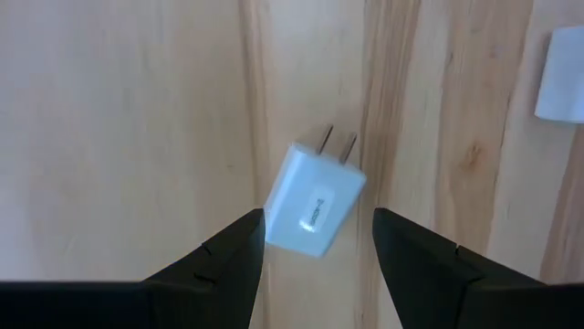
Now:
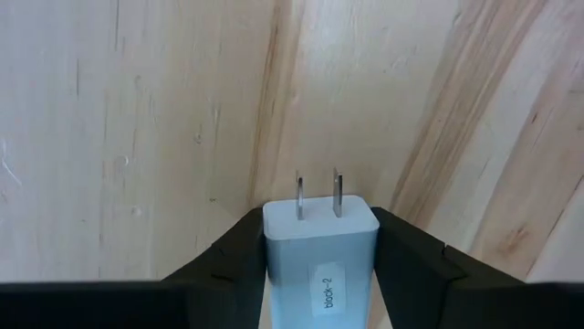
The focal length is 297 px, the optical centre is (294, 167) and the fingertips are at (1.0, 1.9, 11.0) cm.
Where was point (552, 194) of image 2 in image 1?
[489, 114]
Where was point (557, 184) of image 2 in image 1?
[490, 105]
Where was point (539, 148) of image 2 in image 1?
[464, 80]
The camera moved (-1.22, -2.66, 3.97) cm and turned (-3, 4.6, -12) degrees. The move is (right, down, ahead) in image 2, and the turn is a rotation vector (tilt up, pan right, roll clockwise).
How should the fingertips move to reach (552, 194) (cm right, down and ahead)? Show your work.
In image 1: (489, 114)
Lens distortion: small
Corrected for the turn = (489, 114) rotated by (3, -4.6, 12) degrees = (466, 139)
Disparity in x = 466 - 552 = -86 px
Pixels from centre = 466 - 294 = 172 px
Depth = (focal length * move right - pixels from centre * move ahead) / disparity = (297 * (-1.22) - 172 * 3.97) / (-86) = (-362.34 - 682.84) / (-86) = -1045.18 / (-86) = 12.2 cm
Right of the camera ≈ 10.8 cm
Down from the camera ≈ 1.1 cm
From the fingertips = (right, down, depth) - fingertips = (10.8, 1.1, 12.2) - (1.0, 1.9, 11.0) = (9.8, -0.8, 1.2) cm
Between the fingers? no
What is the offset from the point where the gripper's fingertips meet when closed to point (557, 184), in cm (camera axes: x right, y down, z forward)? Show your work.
In image 1: (490, 105)
Lens distortion: small
Corrected for the turn = (490, 105) rotated by (3, -4.6, 12) degrees = (469, 130)
Disparity in x = 469 - 557 = -88 px
Pixels from centre = 469 - 294 = 175 px
Depth = (focal length * move right - pixels from centre * move ahead) / disparity = (297 * (-1.22) - 175 * 3.97) / (-88) = (-362.34 - 694.75) / (-88) = -1057.09 / (-88) = 12.0 cm
Right of the camera ≈ 10.8 cm
Down from the camera ≈ 0.7 cm
From the fingertips = (right, down, depth) - fingertips = (10.8, 0.7, 12.0) - (1.0, 1.9, 11.0) = (9.8, -1.2, 1.0) cm
Between the fingers? no
